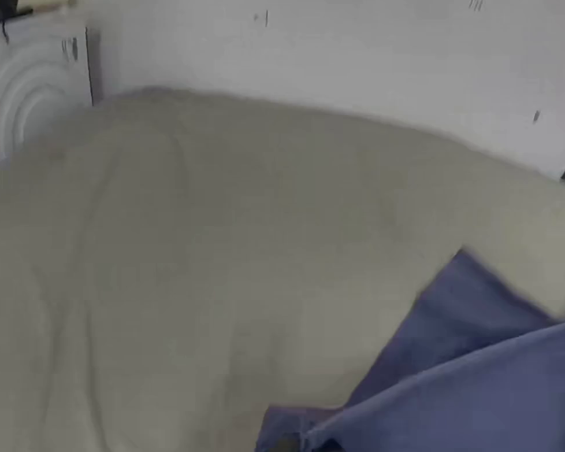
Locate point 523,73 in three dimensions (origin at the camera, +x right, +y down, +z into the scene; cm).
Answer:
(76.8, -56.4, 84.3)

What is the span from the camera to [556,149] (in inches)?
36.76

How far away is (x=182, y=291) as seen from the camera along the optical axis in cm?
32.5

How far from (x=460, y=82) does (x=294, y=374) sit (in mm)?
1064

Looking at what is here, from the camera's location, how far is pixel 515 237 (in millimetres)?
500

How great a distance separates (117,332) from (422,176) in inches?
24.42

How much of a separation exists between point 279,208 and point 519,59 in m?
1.01

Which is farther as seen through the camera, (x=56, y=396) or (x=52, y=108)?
(x=52, y=108)

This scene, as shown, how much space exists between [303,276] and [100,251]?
0.25 meters

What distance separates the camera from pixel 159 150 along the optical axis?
0.61 metres

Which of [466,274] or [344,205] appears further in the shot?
[344,205]

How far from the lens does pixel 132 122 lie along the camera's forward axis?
0.76 metres

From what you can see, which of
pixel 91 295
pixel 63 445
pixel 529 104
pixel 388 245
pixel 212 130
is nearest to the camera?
pixel 63 445

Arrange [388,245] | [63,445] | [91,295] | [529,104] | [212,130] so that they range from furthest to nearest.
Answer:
1. [529,104]
2. [212,130]
3. [388,245]
4. [91,295]
5. [63,445]

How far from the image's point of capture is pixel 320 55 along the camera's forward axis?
0.98 m

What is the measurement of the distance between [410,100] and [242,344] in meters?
1.00

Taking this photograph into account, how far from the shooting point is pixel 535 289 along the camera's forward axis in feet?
1.26

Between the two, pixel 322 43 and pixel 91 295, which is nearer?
pixel 91 295

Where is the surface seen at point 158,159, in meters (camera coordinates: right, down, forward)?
(-0.227, -0.130, 0.581)

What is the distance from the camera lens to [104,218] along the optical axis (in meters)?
0.42

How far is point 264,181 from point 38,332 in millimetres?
384

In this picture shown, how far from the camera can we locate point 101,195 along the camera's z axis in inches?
18.66

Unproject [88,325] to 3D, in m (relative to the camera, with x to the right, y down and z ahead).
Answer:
(-0.196, 0.089, 0.283)
